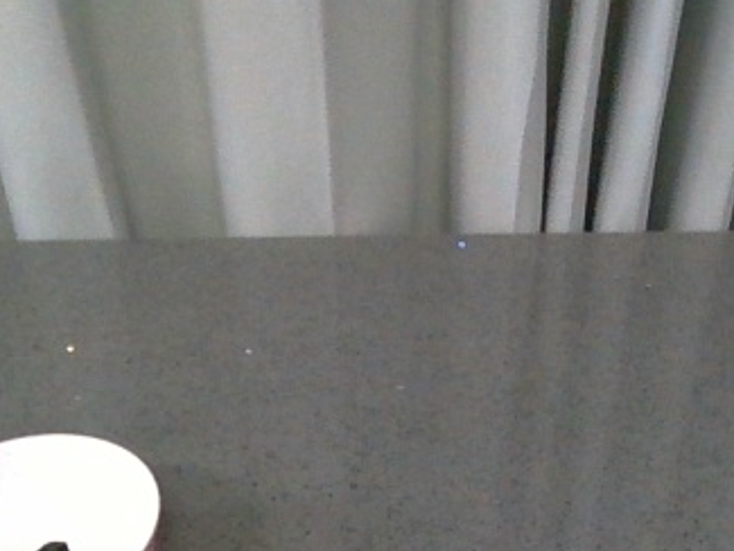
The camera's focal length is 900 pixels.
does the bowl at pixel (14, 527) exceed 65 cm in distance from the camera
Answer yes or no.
no
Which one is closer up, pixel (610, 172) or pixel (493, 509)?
pixel (493, 509)
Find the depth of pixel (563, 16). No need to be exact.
65 cm
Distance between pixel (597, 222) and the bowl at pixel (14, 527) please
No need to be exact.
50 cm
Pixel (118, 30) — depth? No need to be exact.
70 cm
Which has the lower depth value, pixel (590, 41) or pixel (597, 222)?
pixel (590, 41)
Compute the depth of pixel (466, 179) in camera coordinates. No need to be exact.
73 cm
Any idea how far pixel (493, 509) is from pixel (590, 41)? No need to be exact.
35 cm
